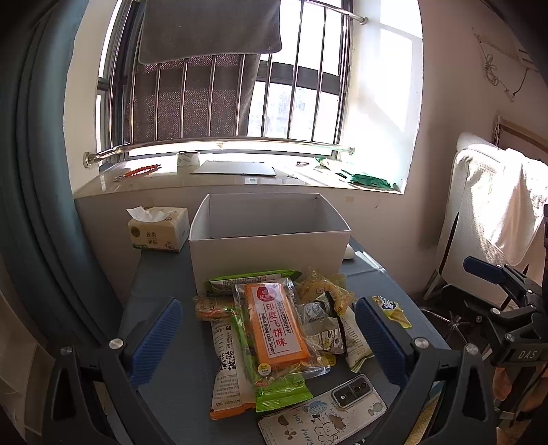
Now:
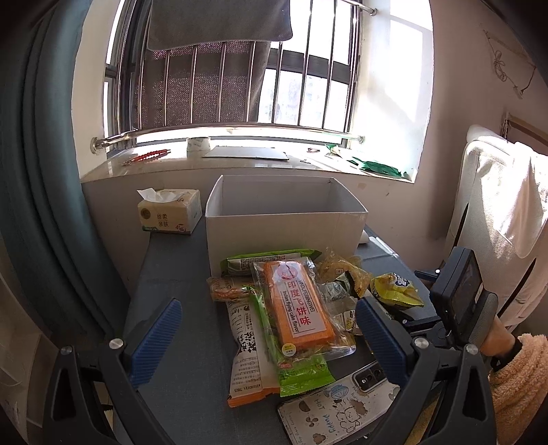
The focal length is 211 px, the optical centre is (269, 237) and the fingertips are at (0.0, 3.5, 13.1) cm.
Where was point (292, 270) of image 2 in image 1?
[271, 292]
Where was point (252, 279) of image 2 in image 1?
[234, 300]
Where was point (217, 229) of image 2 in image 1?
[200, 252]
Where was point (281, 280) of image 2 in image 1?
[260, 302]
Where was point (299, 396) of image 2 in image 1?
[277, 411]
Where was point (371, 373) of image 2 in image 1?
[350, 389]
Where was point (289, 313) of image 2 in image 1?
[266, 334]
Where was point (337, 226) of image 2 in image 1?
[320, 245]
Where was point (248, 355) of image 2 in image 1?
[228, 372]
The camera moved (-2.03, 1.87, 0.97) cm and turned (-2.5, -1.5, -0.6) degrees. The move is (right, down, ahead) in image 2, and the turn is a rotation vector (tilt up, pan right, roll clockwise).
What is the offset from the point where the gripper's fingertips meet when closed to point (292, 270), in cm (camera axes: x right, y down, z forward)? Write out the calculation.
In image 1: (271, 292)
Lens distortion: small
Corrected for the turn = (271, 292) rotated by (2.5, 1.5, 0.6) degrees = (276, 282)
Shift in x = 276 - 292 = -16 px
Pixels from centre = 276 - 269 = 7 px
Depth = (focal length · move right - pixels from centre · move ahead) / shift = (211 · (-2.03) - 7 · 0.97) / (-16) = (-428.33 - 6.79) / (-16) = -435.12 / (-16) = 27.2 cm
Right of the camera ≈ 3.0 cm
Down from the camera ≈ 4.4 cm
Offset = (right, down, depth) - fingertips = (3.0, 4.4, 27.2) - (0.0, 3.5, 13.1) = (3.0, 0.9, 14.1) cm
If I closed now, would that point be between the fingertips? no
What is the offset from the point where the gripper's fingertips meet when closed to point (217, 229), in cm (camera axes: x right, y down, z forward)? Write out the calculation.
In image 1: (200, 252)
Lens distortion: small
Corrected for the turn = (200, 252) rotated by (2.5, 1.5, 0.6) degrees = (206, 242)
Shift in y = 242 - 229 = 13 px
Pixels from centre = 242 - 237 = 5 px
Depth = (focal length · move down - pixels from centre · move ahead) / shift = (211 · 1.87 - 5 · 0.97) / 13 = (394.57 - 4.85) / 13 = 389.72 / 13 = 30.0 cm
Right of the camera ≈ -7.6 cm
Down from the camera ≈ -1.1 cm
Offset = (right, down, depth) - fingertips = (-7.6, -1.1, 30.0) - (0.0, 3.5, 13.1) = (-7.6, -4.6, 16.9) cm
If I closed now, would that point be between the fingertips? no
